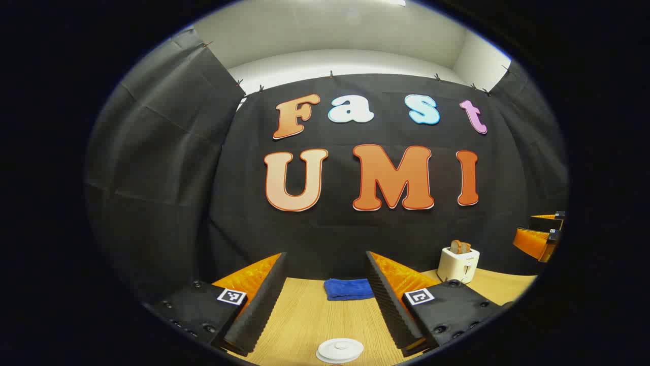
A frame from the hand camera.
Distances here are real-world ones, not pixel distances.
The distance from point (x=303, y=211) to point (x=311, y=240) is 163 millimeters.
Point (x=214, y=109) and point (x=428, y=221) are 1401 millimeters apart.
The distance from the camera to point (x=428, y=221) is 669 millimeters.
The camera is separated from point (x=311, y=240) by 743 millimeters.
Point (x=227, y=195) is at a depth of 778 millimeters.
The actual distance between point (x=436, y=145) and point (x=227, y=195) is close to 1172 millimeters.
From the viewpoint of this photo, point (x=436, y=145) is 716 millimeters away.
The range from the camera to point (x=214, y=109) is 731 millimeters.
